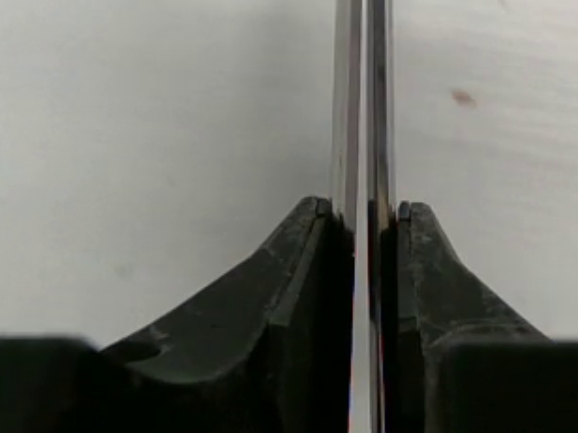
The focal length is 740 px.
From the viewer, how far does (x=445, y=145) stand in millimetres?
215

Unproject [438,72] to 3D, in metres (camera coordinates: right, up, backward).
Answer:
(0.043, 0.042, -0.207)

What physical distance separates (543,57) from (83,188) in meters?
0.145

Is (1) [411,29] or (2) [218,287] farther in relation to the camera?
(1) [411,29]

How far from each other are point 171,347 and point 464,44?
15.1cm

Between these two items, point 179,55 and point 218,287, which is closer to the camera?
point 218,287

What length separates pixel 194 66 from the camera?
218 millimetres

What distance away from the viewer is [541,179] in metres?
0.214

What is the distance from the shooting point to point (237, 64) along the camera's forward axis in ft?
0.709

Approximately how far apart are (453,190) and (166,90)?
0.091 metres

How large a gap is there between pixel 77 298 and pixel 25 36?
0.085 meters

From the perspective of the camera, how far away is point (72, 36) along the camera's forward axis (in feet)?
0.725

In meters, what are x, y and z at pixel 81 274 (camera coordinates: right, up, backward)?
(-0.065, -0.018, -0.250)

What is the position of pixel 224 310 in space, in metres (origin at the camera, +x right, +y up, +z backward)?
(-0.008, -0.011, -0.094)

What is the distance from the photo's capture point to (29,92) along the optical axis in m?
0.230

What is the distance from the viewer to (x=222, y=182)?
0.230 meters

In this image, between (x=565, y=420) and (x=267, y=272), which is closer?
(x=565, y=420)

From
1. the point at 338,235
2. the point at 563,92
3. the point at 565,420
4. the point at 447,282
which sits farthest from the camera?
the point at 563,92

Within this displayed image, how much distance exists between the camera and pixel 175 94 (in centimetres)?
22.3

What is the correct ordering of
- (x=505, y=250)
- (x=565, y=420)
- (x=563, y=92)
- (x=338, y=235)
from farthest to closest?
(x=505, y=250)
(x=563, y=92)
(x=338, y=235)
(x=565, y=420)

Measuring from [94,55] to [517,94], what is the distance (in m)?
0.124

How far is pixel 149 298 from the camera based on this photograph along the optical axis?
249 mm

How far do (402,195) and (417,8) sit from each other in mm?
57
